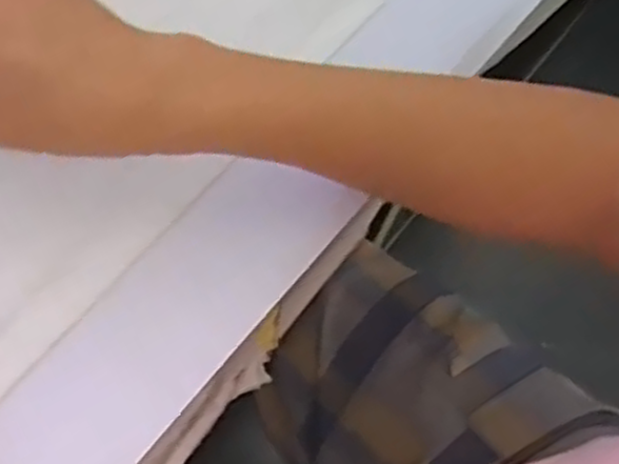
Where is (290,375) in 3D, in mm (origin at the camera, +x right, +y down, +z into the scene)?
(-16, 112, 603)

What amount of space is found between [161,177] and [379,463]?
0.286 m

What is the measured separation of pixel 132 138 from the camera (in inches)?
14.53

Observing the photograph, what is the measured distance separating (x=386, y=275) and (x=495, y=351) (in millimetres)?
99

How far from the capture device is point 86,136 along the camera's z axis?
0.360 metres

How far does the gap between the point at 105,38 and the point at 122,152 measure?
54 mm

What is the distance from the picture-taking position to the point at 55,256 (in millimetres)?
412

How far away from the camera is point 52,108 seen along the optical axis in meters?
0.350

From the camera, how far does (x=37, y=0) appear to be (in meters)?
0.340

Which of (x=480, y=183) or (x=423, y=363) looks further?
(x=423, y=363)

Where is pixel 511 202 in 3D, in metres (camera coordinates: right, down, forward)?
(0.102, -0.015, 0.411)

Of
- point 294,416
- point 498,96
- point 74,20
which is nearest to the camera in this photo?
point 74,20

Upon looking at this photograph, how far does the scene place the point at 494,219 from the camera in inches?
16.49

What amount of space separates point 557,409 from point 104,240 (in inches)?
13.94

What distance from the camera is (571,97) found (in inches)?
16.03

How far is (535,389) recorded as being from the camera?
58.1 centimetres

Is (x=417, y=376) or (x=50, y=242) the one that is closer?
(x=50, y=242)

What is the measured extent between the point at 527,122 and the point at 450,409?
232mm

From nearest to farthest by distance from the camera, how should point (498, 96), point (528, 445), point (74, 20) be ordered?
point (74, 20)
point (498, 96)
point (528, 445)

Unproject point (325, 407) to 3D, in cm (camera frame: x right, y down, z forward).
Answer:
(1.2, 13.4, 59.4)

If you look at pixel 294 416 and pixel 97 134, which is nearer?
pixel 97 134

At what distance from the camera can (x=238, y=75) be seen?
377 mm

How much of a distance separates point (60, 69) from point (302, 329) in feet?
0.996
